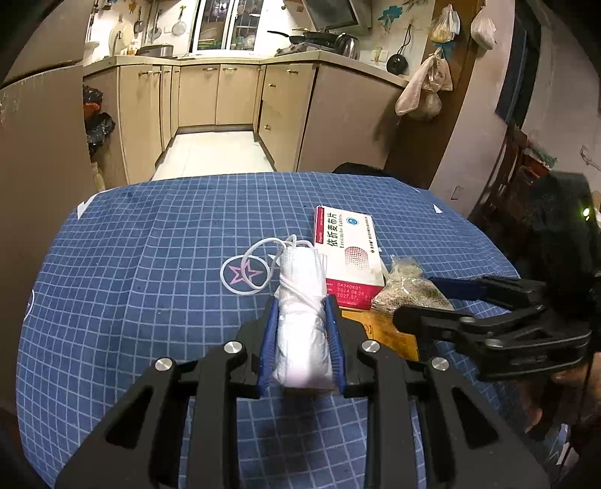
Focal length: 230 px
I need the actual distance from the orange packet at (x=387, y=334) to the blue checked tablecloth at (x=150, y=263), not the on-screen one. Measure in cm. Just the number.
19.8
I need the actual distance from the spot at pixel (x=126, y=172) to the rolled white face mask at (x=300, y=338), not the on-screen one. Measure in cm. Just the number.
109.5
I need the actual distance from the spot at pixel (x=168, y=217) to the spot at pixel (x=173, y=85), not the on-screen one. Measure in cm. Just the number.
195.3
